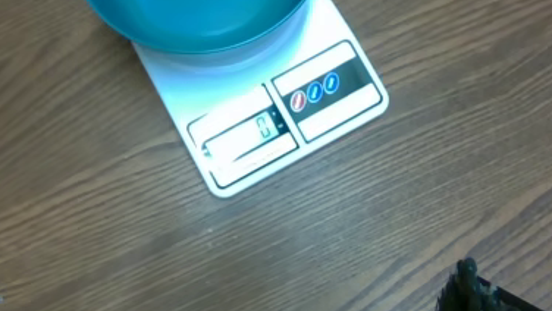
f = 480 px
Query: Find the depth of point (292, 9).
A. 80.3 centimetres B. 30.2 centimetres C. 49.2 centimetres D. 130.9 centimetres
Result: B. 30.2 centimetres
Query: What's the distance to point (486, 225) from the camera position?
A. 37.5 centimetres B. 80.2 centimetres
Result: A. 37.5 centimetres
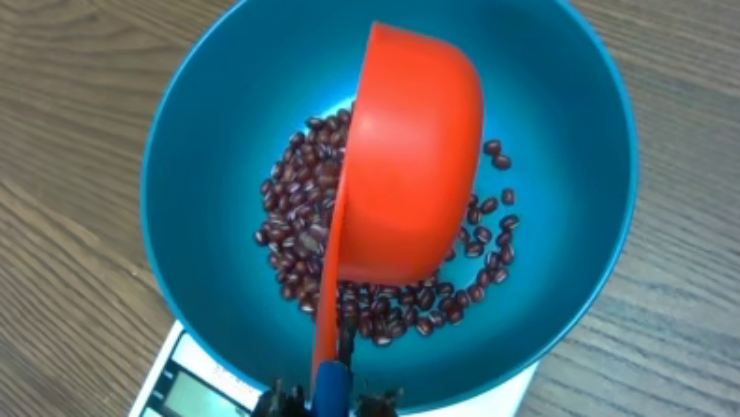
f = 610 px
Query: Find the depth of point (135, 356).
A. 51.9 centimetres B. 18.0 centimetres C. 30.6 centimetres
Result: C. 30.6 centimetres
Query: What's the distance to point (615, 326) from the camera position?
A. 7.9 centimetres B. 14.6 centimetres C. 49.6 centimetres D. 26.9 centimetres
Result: D. 26.9 centimetres
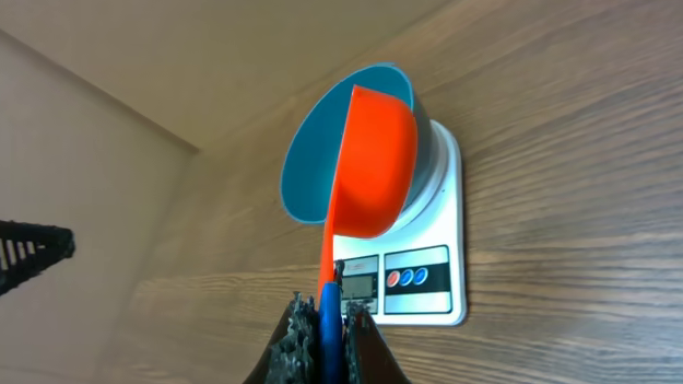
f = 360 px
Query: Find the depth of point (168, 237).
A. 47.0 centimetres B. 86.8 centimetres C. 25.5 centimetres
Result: B. 86.8 centimetres
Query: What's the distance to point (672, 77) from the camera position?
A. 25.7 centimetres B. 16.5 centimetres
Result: A. 25.7 centimetres
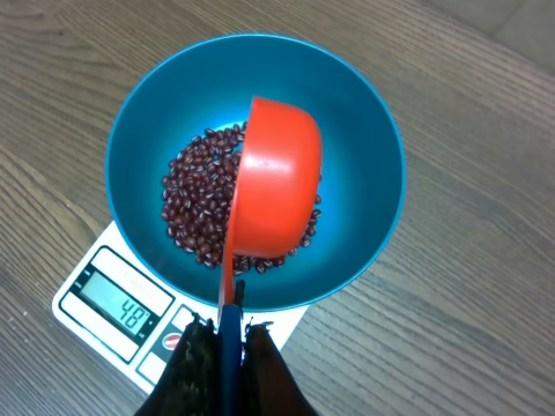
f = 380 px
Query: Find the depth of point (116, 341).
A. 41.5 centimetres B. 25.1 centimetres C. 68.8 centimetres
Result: B. 25.1 centimetres
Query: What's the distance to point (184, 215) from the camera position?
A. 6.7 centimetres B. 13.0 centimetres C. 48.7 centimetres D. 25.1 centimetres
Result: D. 25.1 centimetres
